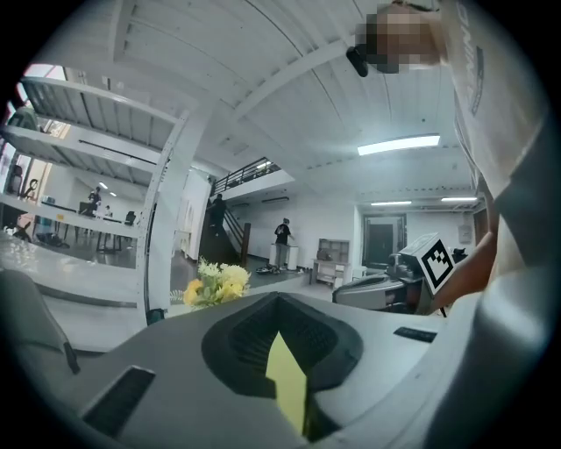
Question: i need the depth for the spot at 193,275
Answer in metres.
Answer: 2.10 m.

Question: How far apart, point to point, are the spot at 193,275 and the flowers seen at 213,282 (metres)?
Answer: 2.48 m.

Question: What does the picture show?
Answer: A fisheye view of a bright indoor workspace with white shelves on the left, a staircase and people in the background, and a person close by on the right.

Question: Along the viewing direction, how far away is the spot at 384,247 (metres)?
Answer: 5.20 m.

Question: Depth check: which is nearer the camera, the spot at 384,277 or the flowers seen at 213,282?
Answer: The spot at 384,277.

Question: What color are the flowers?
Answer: The flowers are yellow and pale cream.

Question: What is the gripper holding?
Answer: Nothing clearly visible

